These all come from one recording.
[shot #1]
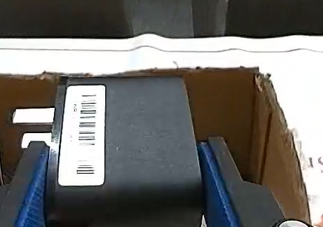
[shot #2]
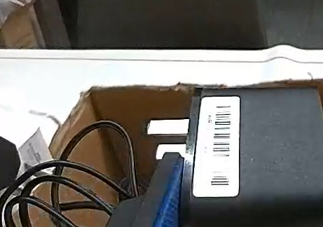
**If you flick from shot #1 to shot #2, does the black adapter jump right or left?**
right

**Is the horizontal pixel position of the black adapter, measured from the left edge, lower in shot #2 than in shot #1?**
no

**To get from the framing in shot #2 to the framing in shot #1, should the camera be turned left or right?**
right

